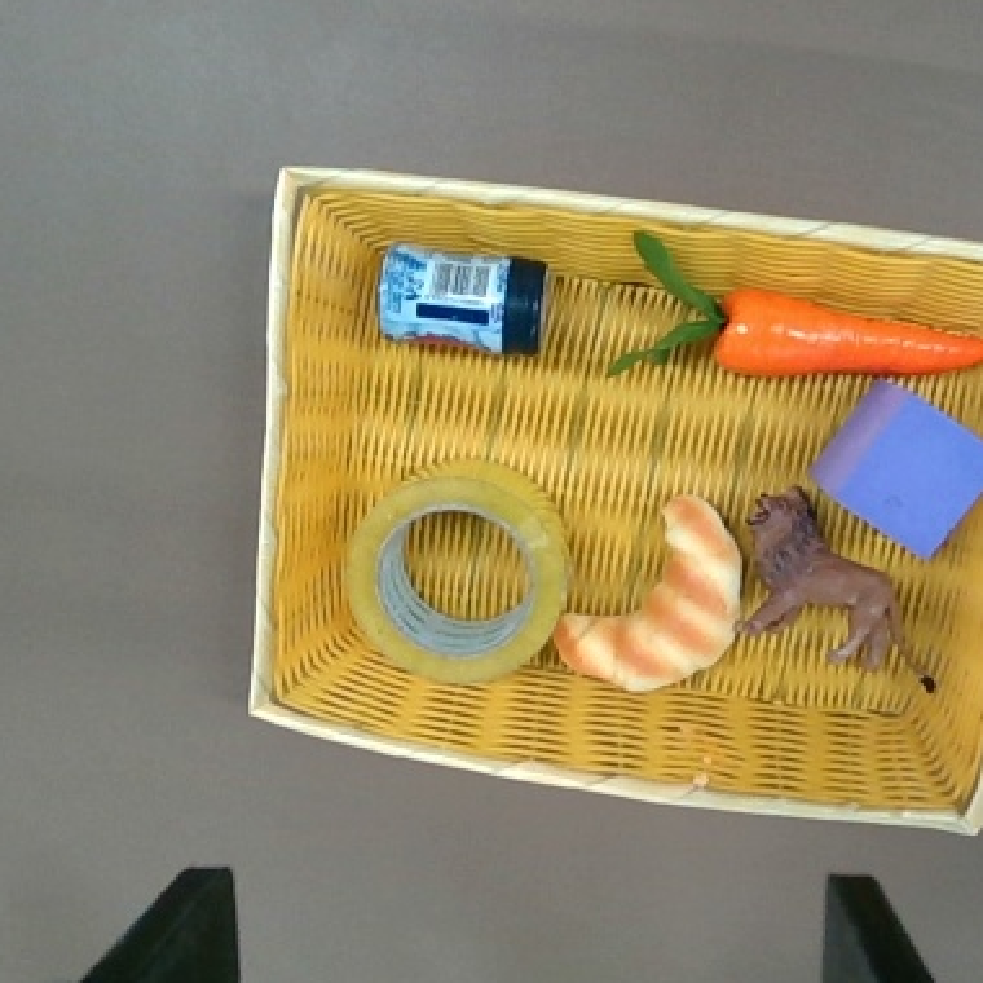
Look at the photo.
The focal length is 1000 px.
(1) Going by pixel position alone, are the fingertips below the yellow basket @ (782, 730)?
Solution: Yes.
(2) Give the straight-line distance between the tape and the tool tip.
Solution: roughly 372 millimetres
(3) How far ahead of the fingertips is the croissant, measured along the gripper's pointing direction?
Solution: Looks like 362 millimetres.
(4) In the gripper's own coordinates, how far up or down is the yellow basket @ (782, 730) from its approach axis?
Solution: It's 93 millimetres down.
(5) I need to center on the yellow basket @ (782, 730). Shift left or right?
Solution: The answer is right.
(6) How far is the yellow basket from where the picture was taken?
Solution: It's roughly 551 millimetres from the lens.
